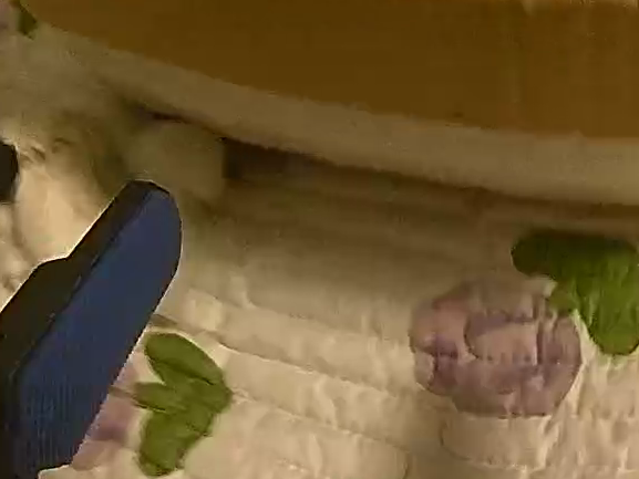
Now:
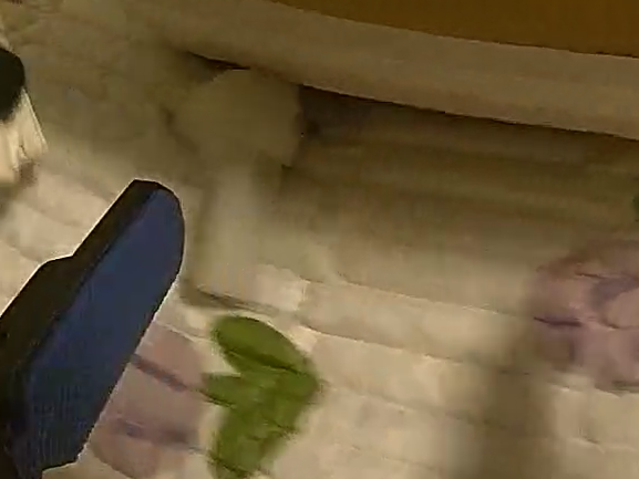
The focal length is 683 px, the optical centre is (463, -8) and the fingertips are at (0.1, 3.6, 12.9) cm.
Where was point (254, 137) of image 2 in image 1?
[185, 180]
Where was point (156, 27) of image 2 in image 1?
[107, 81]
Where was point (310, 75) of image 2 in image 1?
[232, 130]
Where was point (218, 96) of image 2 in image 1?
[157, 144]
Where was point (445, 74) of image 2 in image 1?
[330, 133]
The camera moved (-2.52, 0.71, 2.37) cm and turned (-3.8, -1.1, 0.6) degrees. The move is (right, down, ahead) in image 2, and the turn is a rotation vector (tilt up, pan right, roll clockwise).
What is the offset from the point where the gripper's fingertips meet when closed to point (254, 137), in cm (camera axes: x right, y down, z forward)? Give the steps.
Same point in image 1: (185, 180)
Lens distortion: too large to triangulate
Depth: about 16.5 cm
Right of the camera: about -5.3 cm
Down from the camera: about 3.7 cm
Offset = (right, down, depth) - fingertips = (-5.3, 3.7, 16.5) - (0.1, 3.6, 12.9) = (-5.4, 0.1, 3.6) cm
Between the fingers? no
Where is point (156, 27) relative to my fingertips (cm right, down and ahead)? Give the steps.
Same point in image 1: (107, 81)
Lens distortion: too large to triangulate
Depth: about 16.8 cm
Right of the camera: about -8.2 cm
Down from the camera: about 0.9 cm
Offset = (right, down, depth) - fingertips = (-8.2, 0.9, 16.8) - (0.1, 3.6, 12.9) = (-8.3, -2.7, 3.9) cm
Between the fingers? no
